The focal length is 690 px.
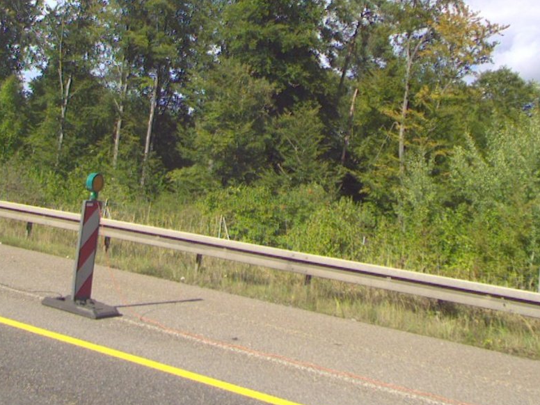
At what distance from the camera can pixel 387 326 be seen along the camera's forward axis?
9514mm

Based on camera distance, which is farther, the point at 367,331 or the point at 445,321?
the point at 445,321

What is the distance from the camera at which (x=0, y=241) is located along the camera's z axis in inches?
496

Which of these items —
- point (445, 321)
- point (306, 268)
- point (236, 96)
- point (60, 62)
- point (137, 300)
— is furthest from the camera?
point (60, 62)

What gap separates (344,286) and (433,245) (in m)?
10.7

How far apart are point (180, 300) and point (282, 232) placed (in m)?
13.8

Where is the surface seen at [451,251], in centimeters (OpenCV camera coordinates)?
(580, 151, 2290)

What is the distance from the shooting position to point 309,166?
41392 millimetres

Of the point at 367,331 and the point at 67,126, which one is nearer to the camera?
the point at 367,331

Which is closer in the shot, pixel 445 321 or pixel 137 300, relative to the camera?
pixel 137 300

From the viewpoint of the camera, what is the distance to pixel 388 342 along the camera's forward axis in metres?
8.22

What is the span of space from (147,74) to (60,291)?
6855 cm

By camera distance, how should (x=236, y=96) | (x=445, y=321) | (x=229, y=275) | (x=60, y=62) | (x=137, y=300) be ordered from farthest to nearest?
1. (x=60, y=62)
2. (x=236, y=96)
3. (x=229, y=275)
4. (x=445, y=321)
5. (x=137, y=300)

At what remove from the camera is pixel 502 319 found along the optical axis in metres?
9.85

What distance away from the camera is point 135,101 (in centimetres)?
6948

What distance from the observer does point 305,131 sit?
43191 mm

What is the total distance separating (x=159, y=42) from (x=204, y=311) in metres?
60.3

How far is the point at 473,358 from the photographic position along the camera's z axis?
7.97 m

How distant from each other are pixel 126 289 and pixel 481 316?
490cm

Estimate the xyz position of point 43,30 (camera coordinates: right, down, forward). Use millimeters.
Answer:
(-25111, -18348, 73544)

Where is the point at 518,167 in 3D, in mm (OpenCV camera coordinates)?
(8073, -1132, 23517)

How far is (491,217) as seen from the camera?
24809 millimetres

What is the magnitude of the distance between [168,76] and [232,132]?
27.1 m
